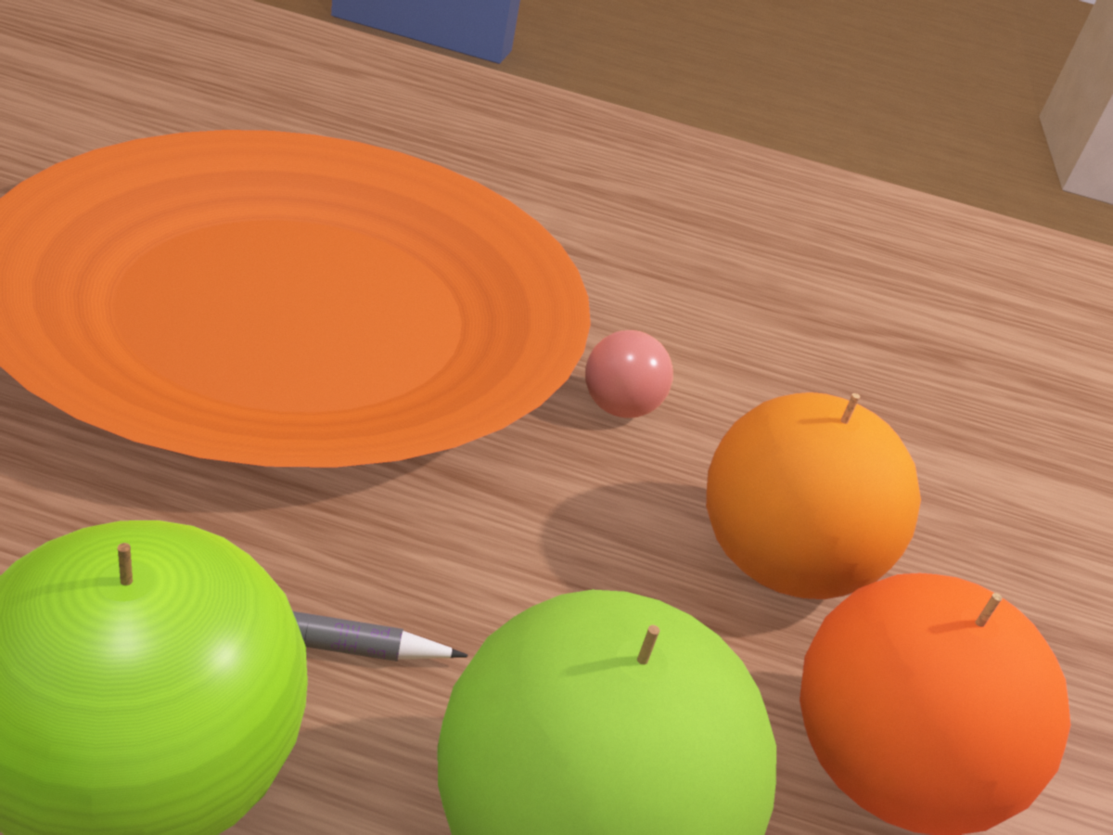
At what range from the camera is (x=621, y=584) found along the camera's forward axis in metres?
0.35

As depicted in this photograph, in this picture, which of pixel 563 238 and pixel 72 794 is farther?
pixel 563 238

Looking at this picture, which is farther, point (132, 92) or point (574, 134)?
point (574, 134)

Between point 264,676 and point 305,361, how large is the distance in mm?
191

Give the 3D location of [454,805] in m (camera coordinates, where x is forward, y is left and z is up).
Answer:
(0.237, 0.022, -0.084)

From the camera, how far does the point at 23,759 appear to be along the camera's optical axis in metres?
0.21

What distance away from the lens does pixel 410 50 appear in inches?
26.46

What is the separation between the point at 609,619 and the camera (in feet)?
0.80

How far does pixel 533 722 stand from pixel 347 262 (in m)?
0.28

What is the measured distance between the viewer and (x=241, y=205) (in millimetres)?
478

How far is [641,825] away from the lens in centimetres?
21.9

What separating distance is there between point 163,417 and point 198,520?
3.8 centimetres

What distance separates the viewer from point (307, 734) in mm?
289

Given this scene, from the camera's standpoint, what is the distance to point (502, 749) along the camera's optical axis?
0.746 ft

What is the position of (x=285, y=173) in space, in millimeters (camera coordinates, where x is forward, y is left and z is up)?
(493, 123, 110)

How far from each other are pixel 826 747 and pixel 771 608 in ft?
0.25

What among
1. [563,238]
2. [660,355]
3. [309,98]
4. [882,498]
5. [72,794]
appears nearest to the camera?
[72,794]
